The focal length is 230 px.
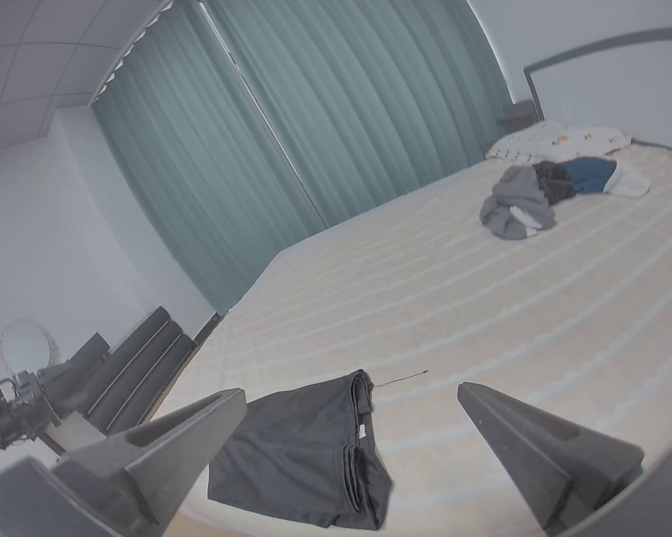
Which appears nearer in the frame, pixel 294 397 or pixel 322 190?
pixel 294 397

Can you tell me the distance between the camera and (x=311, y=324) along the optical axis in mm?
619

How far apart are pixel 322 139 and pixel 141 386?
2.417m

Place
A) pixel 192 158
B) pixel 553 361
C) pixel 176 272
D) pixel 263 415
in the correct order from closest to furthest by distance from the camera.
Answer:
pixel 553 361 < pixel 263 415 < pixel 192 158 < pixel 176 272

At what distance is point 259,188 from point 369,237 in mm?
1226

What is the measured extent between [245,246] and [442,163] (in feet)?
5.776

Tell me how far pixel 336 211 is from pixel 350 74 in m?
0.991

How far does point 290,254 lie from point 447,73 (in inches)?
62.96

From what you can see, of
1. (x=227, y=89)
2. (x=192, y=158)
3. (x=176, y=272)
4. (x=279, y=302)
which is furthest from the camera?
(x=176, y=272)

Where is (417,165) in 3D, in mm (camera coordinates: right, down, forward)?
(568, -734, 1519)

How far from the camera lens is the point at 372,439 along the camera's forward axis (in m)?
0.275

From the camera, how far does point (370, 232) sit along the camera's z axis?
1018 millimetres

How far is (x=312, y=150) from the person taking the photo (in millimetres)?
1584

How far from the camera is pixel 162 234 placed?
215.0 cm

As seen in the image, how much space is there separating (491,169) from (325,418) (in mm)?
1269

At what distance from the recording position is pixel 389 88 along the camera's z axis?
129.6 centimetres

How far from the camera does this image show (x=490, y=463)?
0.574 feet

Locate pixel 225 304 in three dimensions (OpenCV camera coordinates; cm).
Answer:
(-124.4, 39.6, 246.5)

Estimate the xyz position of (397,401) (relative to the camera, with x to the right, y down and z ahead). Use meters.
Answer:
(0.092, 0.199, 0.313)

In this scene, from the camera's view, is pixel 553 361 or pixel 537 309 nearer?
pixel 553 361

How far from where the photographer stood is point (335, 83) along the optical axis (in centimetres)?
133.0

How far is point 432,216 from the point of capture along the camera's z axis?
2.732ft
